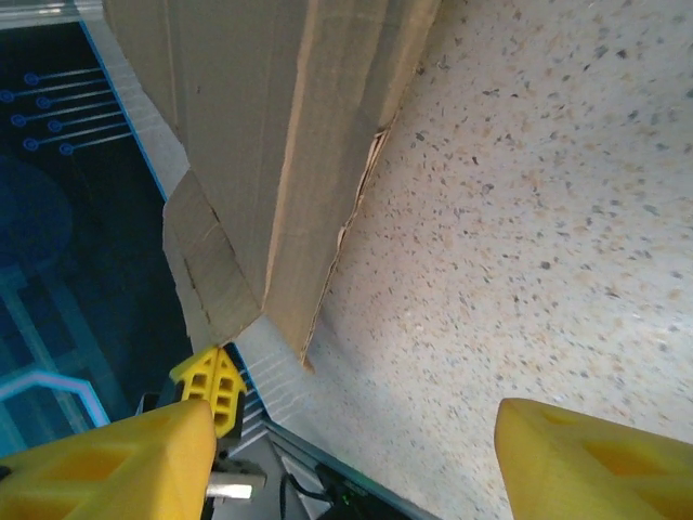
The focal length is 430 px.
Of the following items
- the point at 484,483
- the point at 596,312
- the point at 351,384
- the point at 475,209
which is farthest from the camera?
the point at 351,384

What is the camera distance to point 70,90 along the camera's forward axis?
0.641m

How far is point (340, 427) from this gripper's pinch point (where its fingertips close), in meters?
0.350

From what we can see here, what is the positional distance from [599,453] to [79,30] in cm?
84.7

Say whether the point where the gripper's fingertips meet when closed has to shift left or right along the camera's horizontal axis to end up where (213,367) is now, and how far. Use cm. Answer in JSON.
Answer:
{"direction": "left", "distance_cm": 9.6}

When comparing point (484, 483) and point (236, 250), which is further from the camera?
point (236, 250)

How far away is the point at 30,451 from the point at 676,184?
159 millimetres

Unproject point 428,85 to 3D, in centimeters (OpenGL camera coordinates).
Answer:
(3.2, 7.1, -16.8)

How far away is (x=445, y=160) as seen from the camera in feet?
0.581

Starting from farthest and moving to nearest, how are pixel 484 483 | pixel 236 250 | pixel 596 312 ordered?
pixel 236 250 → pixel 484 483 → pixel 596 312

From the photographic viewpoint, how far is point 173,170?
0.534 metres

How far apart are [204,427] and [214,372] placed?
0.219 metres

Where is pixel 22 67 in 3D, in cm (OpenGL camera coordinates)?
(-47.7, 28.8, -61.5)

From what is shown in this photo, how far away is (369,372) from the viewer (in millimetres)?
315

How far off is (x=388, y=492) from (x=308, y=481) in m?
0.271

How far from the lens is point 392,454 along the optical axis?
34.2 centimetres

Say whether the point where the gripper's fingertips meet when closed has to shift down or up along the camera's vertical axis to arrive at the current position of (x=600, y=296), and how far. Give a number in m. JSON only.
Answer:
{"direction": "up", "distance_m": 0.024}

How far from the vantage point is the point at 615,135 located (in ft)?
0.401

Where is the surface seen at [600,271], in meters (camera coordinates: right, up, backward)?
(0.085, -0.002, -0.142)

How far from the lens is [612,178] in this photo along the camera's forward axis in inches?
5.02

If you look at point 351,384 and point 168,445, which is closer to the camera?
point 168,445

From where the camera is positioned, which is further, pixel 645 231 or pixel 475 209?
pixel 475 209

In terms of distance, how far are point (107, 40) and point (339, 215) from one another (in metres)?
0.550

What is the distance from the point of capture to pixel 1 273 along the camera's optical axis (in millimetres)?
572

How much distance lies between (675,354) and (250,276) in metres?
0.235

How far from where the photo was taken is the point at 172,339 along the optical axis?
664 mm

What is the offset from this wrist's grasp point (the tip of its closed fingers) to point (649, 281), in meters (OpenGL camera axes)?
(0.093, 0.029, -0.038)
